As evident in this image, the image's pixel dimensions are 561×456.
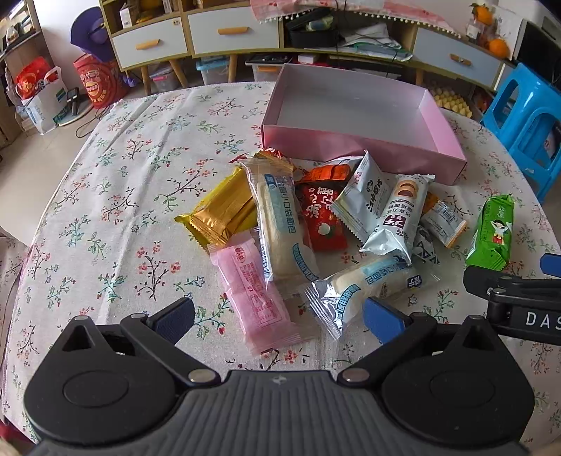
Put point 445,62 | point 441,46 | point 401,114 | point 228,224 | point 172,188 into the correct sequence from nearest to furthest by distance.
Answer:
1. point 228,224
2. point 172,188
3. point 401,114
4. point 441,46
5. point 445,62

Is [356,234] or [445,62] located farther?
[445,62]

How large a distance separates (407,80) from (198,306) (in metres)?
1.376

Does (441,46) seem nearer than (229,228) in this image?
No

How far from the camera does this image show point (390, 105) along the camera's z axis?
0.377 m

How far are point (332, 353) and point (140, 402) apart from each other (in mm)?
170

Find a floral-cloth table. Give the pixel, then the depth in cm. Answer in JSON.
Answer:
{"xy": [116, 182], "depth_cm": 29.4}

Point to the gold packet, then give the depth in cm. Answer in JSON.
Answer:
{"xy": [221, 214], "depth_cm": 22.4}

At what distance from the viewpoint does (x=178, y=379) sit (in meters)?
0.058

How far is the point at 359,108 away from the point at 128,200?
14.19 inches

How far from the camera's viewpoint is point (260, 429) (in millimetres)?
43

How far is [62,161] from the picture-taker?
0.899 metres

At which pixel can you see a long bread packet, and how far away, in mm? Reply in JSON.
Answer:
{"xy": [280, 228], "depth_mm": 206}

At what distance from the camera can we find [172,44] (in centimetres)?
81.7

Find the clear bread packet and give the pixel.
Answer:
[367,283]

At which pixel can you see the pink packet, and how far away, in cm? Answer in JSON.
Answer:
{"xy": [257, 297], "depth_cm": 18.7}

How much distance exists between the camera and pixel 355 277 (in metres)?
0.196

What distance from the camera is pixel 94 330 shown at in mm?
71

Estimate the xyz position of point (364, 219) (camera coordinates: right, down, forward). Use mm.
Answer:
(77, -17, 225)

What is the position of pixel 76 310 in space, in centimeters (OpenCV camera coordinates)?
(-21.0, 7.6, 20.5)

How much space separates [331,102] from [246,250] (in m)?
0.300

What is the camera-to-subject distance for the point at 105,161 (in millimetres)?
319
